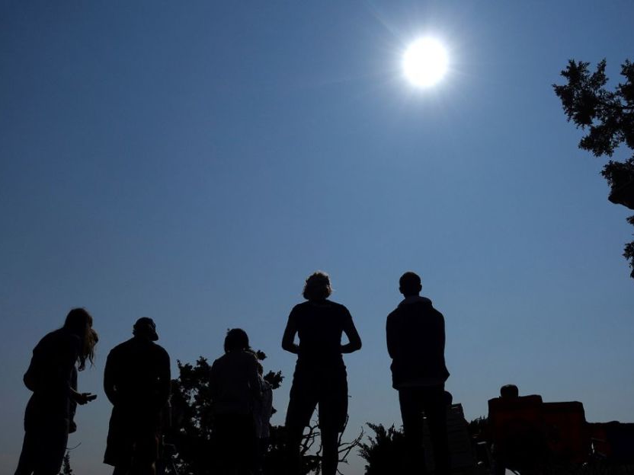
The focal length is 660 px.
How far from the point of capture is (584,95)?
1727cm

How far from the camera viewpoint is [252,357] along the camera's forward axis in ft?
21.4

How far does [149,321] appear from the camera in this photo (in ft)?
19.6

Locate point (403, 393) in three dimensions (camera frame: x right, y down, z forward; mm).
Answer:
(778, 1403, 5939)

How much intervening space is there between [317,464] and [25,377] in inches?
101

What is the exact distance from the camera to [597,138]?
56.8ft

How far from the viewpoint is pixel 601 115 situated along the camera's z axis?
17.3 meters

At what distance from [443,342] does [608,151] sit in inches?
527

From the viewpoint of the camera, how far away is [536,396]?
298 inches

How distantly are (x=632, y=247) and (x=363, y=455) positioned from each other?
31.5 feet

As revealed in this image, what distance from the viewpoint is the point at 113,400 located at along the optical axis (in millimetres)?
5635

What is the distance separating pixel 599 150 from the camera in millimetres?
17316

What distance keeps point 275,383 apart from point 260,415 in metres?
29.7

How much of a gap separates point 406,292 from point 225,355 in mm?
1872

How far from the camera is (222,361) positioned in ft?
21.1

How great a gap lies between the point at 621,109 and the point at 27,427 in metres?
16.3

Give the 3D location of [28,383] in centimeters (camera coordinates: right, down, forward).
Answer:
(-231, 117, 530)

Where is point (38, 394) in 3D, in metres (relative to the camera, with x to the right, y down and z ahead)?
(-2.21, 1.25, 5.25)
